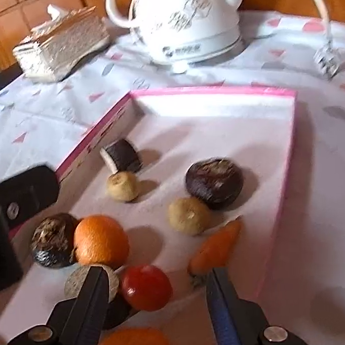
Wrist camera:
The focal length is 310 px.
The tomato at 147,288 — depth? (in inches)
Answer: 6.5 inches
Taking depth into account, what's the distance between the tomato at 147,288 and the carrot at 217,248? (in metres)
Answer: 0.048 metres
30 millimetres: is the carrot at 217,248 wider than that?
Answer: no
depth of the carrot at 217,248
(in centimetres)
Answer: 18.0 centimetres
